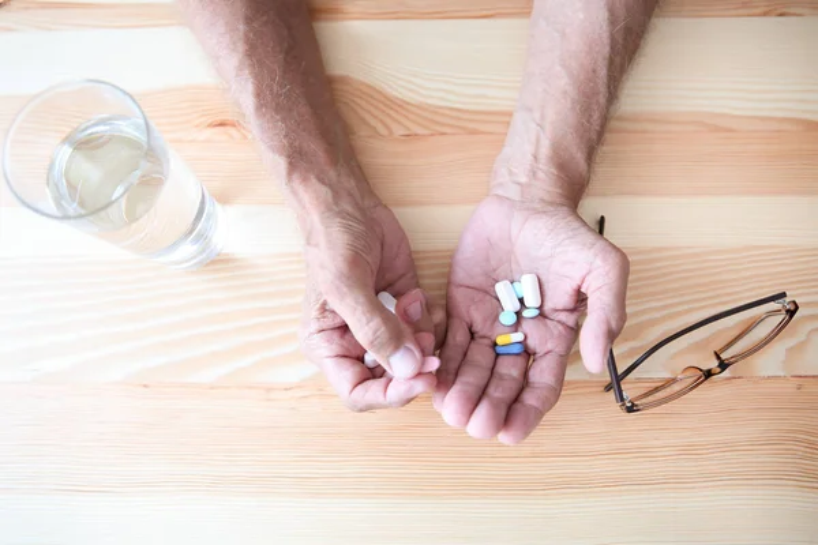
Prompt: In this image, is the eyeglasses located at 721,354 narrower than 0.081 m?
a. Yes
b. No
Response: b

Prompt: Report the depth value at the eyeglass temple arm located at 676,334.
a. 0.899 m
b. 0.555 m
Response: b

